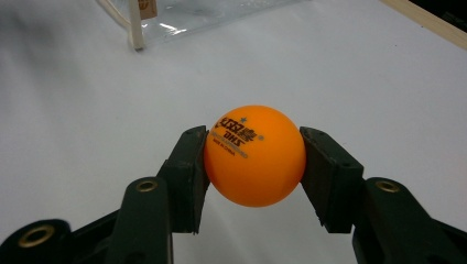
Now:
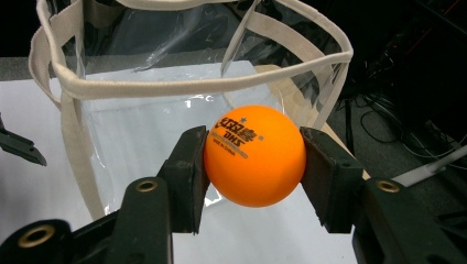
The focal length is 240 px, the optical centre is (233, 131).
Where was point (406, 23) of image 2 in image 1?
out of view
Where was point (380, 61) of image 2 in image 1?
out of view
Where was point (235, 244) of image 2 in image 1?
[276, 42]
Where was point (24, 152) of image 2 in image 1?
moved
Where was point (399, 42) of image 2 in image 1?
out of view
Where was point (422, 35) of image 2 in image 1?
out of view
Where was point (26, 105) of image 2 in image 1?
out of view
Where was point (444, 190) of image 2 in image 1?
out of view
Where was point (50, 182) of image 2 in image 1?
[66, 13]
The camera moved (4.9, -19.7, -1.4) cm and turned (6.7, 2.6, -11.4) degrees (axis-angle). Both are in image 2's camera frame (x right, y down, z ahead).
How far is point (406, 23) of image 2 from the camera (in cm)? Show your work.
Match in image 1: out of view, so can't triangulate
Depth by eye ~ 144.5 cm
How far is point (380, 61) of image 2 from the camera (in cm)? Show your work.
Match in image 1: out of view, so can't triangulate
Depth by eye ~ 160.7 cm
